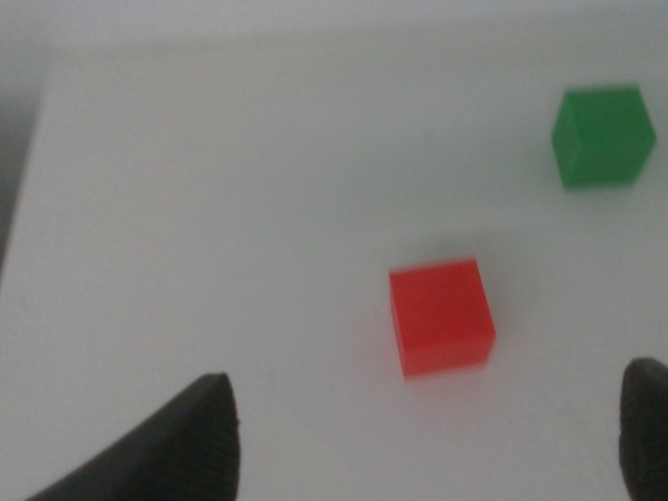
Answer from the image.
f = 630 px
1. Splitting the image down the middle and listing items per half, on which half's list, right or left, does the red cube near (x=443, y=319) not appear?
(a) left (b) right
a
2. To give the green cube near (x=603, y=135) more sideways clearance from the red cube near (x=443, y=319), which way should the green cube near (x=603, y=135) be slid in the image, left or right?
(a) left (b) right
b
